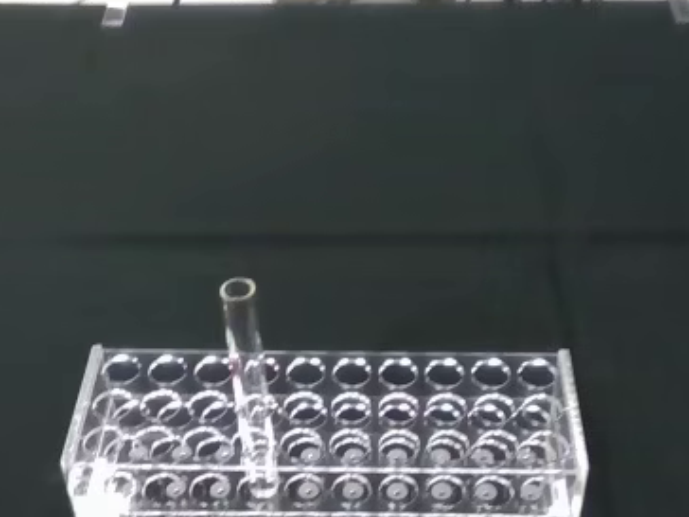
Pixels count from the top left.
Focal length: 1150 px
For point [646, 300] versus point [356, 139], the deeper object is point [356, 139].
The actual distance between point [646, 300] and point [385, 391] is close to 229 mm.
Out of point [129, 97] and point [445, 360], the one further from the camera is point [129, 97].
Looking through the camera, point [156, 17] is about 1034 mm away.
